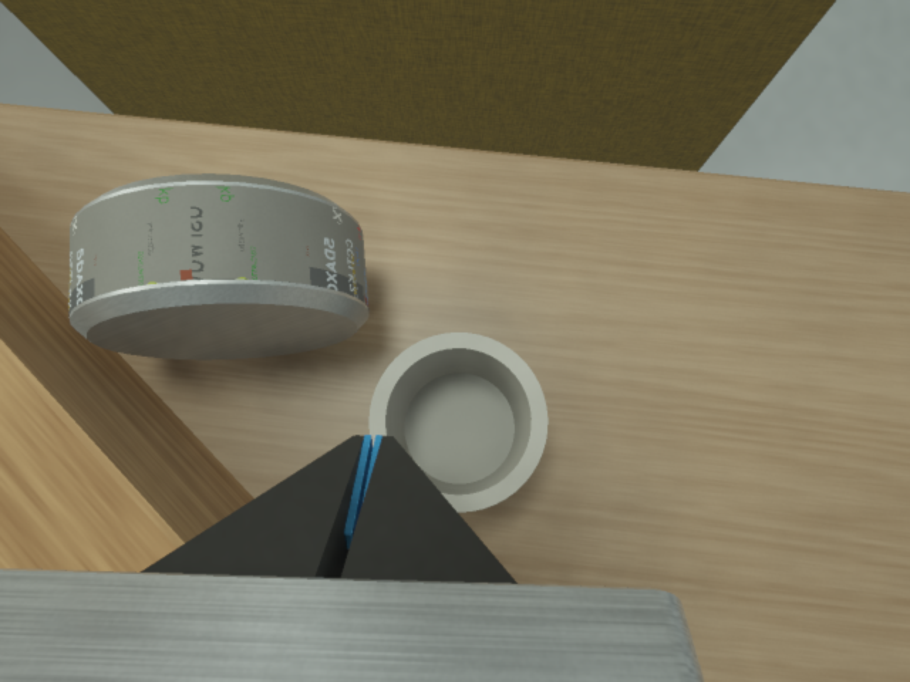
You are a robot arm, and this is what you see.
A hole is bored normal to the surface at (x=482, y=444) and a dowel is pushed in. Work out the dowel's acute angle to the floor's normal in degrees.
about 0°

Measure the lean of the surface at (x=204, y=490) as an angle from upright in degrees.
about 0°

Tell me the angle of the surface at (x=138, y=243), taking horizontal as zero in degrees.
about 11°

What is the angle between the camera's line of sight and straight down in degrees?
about 11°

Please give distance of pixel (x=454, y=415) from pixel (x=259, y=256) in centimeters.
about 9.7 cm

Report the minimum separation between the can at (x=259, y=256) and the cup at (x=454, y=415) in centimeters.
about 1.7 cm

